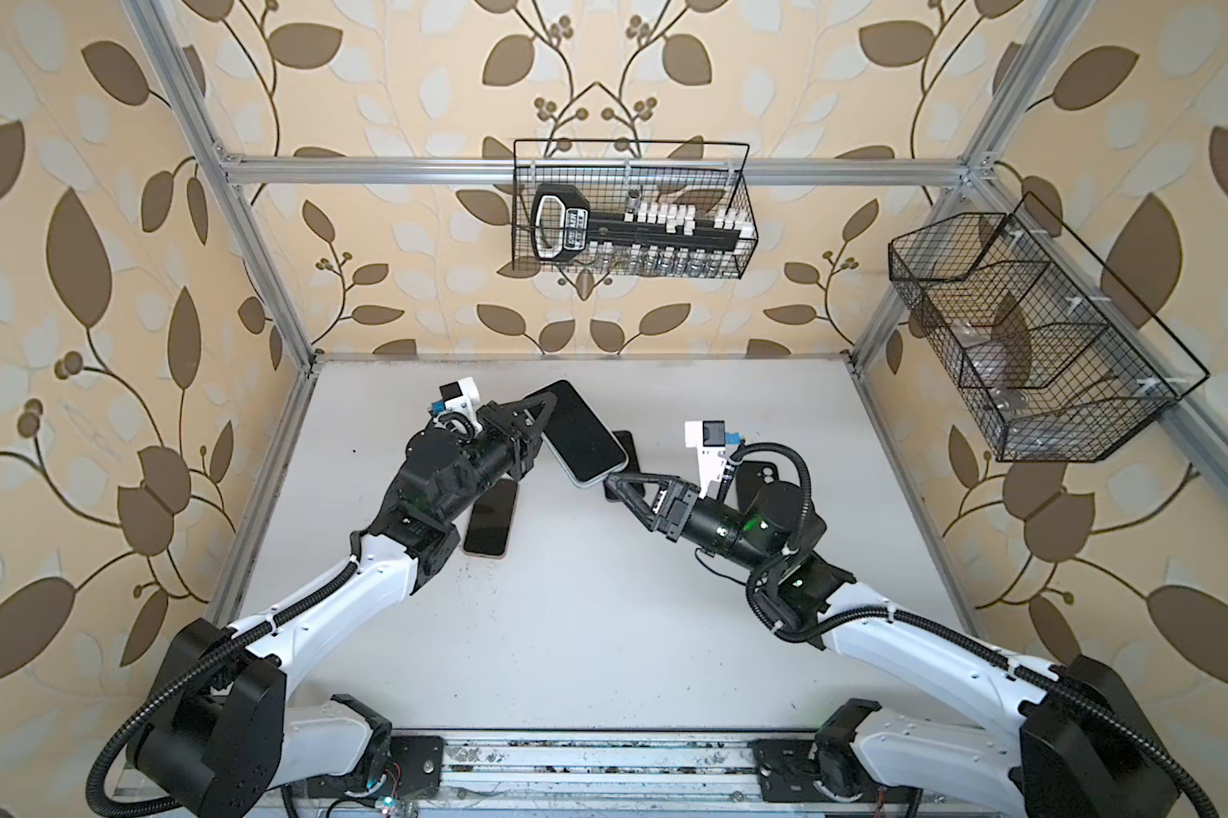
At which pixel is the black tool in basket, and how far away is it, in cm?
(564, 228), 85.2 cm
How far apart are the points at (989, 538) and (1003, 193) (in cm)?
52.2
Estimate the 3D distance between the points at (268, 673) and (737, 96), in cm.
92.7
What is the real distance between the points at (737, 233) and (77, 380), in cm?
87.0
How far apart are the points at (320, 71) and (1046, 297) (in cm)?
103.9
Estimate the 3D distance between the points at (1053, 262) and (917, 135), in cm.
28.8
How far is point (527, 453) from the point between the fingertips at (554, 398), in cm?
8.9
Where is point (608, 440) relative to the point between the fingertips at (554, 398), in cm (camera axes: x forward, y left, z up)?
-3.5, -6.5, -5.2
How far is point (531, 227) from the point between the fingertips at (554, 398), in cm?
27.8
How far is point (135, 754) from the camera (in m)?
0.431
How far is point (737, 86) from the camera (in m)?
0.852
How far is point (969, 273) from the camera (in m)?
0.900
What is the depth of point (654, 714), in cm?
80.2
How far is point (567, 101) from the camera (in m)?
0.867
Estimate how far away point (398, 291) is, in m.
1.140
